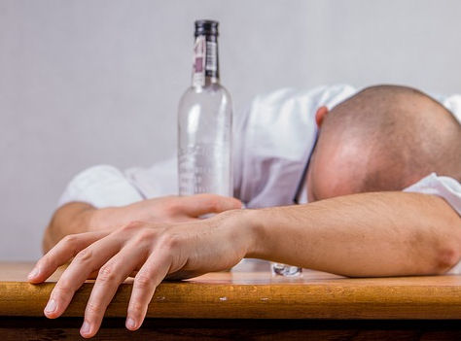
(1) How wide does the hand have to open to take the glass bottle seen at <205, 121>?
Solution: About 0.07m across.
